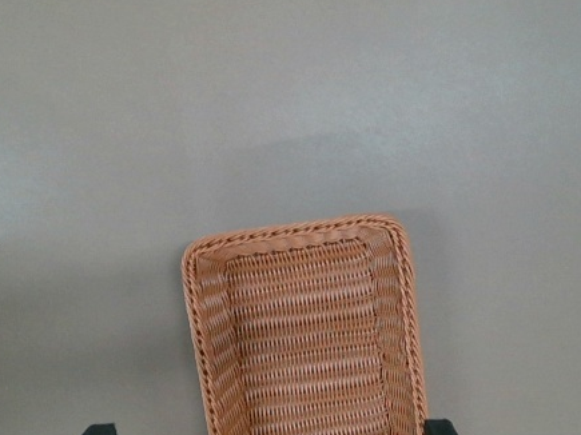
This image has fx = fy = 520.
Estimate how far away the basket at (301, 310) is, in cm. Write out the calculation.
Actual size ~ 23.7 cm
Edges: (202, 385), (419, 357)
Apparent size = sqrt((419 - 202)**2 + (385 - 357)**2) = 219 px
Depth = focal length * actual size / apparent size = 520 * 23.7 / 219 = 56.3 cm
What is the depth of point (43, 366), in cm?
62.2
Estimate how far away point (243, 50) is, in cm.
57.8
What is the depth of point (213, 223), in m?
0.602
